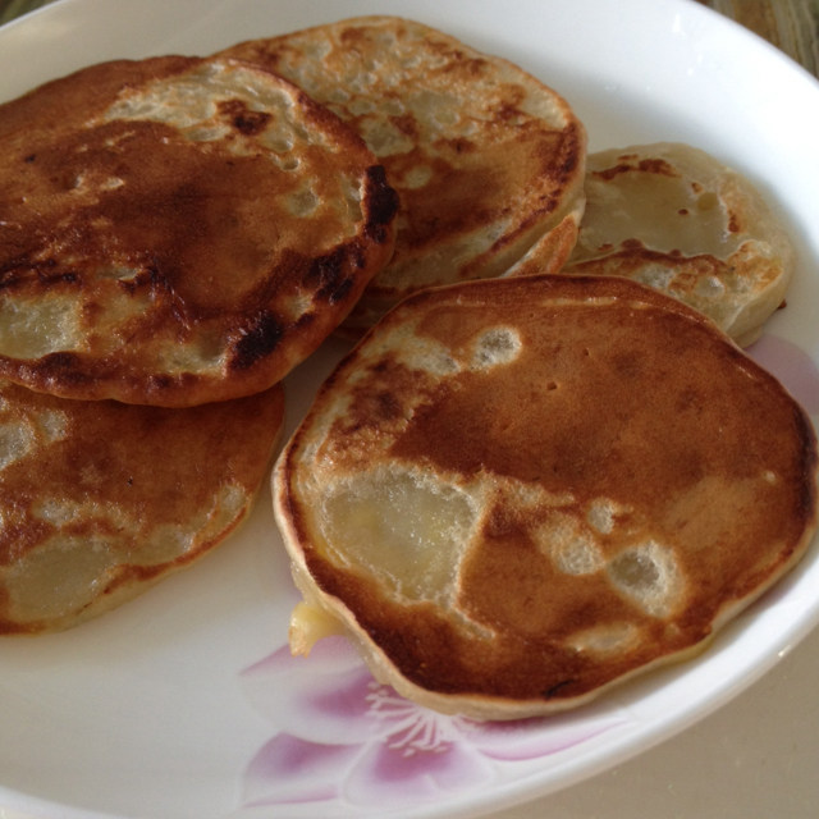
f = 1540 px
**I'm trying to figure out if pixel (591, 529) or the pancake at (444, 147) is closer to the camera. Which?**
pixel (591, 529)

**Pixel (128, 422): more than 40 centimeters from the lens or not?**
No.

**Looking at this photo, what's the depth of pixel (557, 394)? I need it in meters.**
0.284

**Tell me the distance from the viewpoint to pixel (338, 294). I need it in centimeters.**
30.1

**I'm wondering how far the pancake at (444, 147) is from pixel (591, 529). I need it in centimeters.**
10.8

